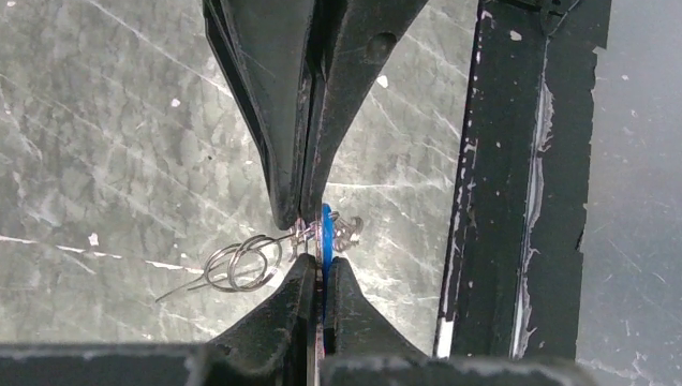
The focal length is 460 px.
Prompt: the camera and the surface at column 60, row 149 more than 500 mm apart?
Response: no

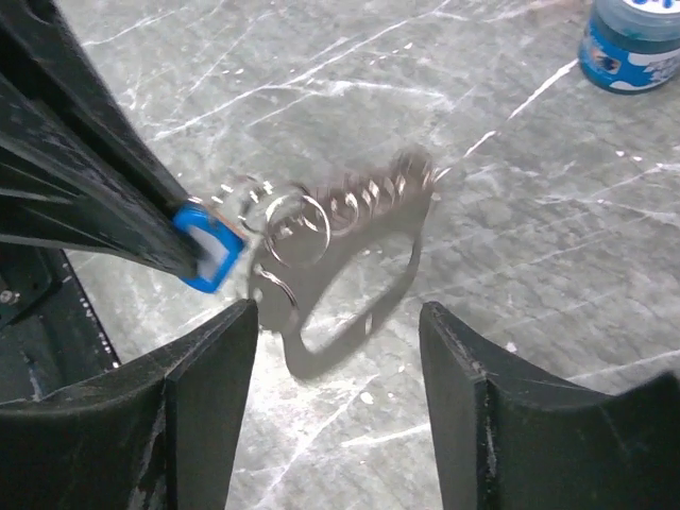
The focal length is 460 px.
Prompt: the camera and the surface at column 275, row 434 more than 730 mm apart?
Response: no

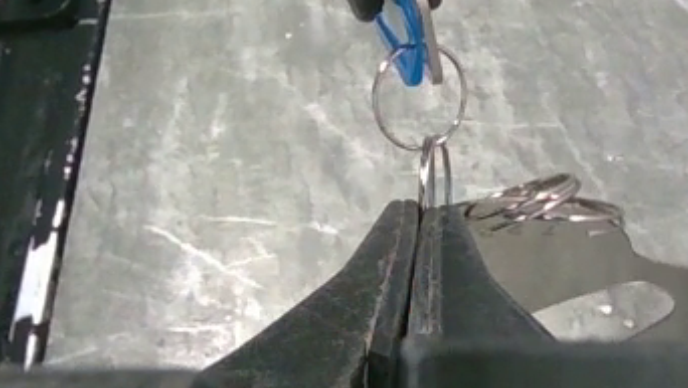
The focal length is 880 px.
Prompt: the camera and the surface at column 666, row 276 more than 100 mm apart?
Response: yes

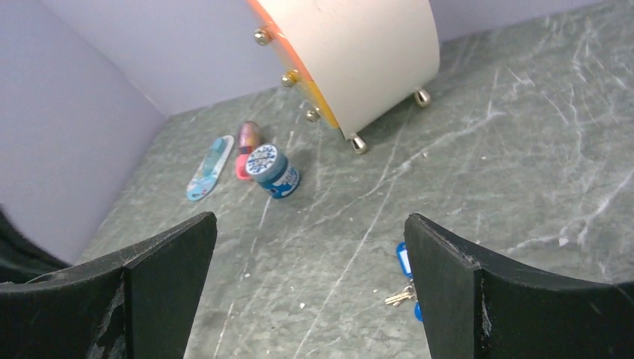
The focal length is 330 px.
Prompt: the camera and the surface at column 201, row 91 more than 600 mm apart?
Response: yes

